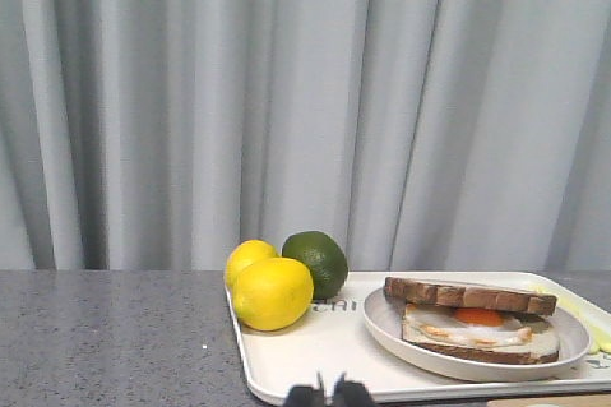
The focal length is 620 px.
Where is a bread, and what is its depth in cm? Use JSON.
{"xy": [419, 292], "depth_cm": 52.3}
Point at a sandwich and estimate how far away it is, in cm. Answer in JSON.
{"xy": [472, 322], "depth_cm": 54.0}
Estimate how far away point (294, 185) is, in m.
0.722
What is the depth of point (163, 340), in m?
0.534
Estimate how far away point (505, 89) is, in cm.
77.4
